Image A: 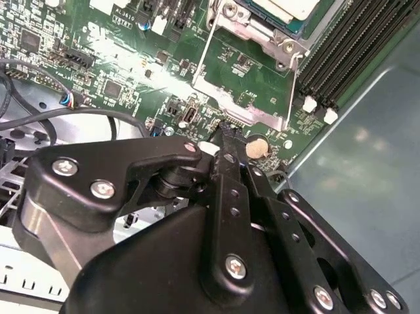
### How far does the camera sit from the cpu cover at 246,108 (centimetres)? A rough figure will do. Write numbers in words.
twenty centimetres

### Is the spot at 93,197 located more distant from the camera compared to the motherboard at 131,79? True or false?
false

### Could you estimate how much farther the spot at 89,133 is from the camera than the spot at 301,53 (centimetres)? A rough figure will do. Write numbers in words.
five centimetres

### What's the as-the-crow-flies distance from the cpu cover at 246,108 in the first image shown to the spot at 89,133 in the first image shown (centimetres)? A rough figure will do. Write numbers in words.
fourteen centimetres

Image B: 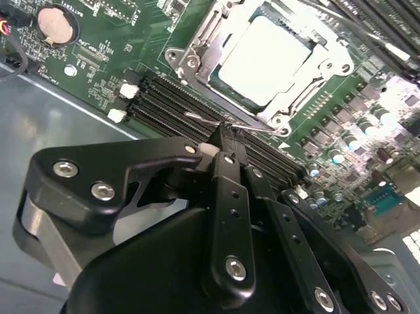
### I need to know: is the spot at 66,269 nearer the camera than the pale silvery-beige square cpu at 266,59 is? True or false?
true

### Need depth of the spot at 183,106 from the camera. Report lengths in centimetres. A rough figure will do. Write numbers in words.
eighteen centimetres

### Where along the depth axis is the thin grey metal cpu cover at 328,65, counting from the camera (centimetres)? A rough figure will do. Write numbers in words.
sixteen centimetres

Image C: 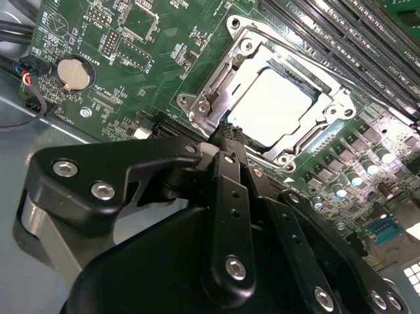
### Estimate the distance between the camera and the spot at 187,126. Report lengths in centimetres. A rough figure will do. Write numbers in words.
eighteen centimetres

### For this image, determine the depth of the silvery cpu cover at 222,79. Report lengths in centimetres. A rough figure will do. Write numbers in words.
sixteen centimetres

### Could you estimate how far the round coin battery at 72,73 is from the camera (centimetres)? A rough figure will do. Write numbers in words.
sixteen centimetres

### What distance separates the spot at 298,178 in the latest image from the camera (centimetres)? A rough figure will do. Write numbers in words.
twenty centimetres

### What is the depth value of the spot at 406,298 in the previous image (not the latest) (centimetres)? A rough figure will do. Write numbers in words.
sixteen centimetres

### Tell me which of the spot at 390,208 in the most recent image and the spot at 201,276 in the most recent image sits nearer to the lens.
the spot at 201,276 in the most recent image

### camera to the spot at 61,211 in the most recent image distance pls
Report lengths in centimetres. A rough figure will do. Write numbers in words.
seven centimetres

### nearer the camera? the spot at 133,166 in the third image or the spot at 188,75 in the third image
the spot at 133,166 in the third image

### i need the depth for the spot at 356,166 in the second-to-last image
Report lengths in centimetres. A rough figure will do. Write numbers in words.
twenty centimetres

